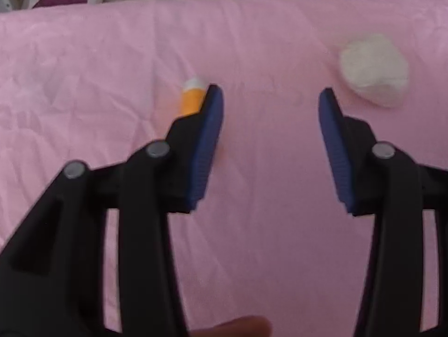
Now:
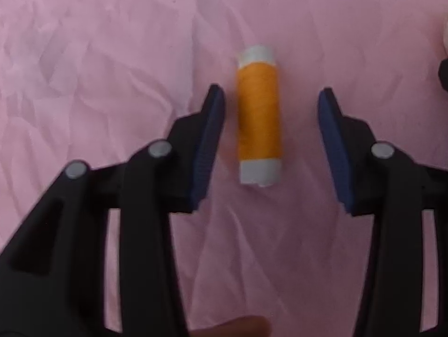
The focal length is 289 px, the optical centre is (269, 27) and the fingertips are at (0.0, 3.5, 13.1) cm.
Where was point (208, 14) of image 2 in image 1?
[164, 57]
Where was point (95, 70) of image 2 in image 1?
[86, 95]
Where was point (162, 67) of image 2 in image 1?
[134, 93]
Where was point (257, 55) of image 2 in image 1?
[195, 84]
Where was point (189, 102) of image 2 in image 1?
[151, 118]
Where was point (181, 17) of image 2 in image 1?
[146, 58]
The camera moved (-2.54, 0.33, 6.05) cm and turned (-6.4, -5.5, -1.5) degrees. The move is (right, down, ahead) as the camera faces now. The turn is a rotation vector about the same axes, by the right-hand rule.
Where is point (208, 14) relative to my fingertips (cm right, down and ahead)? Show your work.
Same point in image 1: (164, 57)
Lens distortion: too large to triangulate
Depth by eye: about 14.5 cm
Right of the camera = (x - centre x) * depth / focal length = (208 - 269) * 14.5 / 289 = -3.1 cm
Down from the camera = (y - centre y) * depth / focal length = (14 - 27) * 14.5 / 289 = -0.7 cm
Offset = (right, down, depth) - fingertips = (-3.1, -0.7, 14.5) - (0.0, 3.5, 13.1) = (-3.1, -4.2, 1.4) cm
If I closed now, would that point be between the fingertips? no
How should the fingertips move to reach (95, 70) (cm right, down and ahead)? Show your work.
Same point in image 1: (86, 95)
Lens distortion: too large to triangulate
Depth by eye: about 12.5 cm
Right of the camera: about -8.8 cm
Down from the camera: about 2.1 cm
Offset = (right, down, depth) - fingertips = (-8.8, 2.1, 12.5) - (0.0, 3.5, 13.1) = (-8.8, -1.4, -0.6) cm
If I closed now, would that point be between the fingertips? no
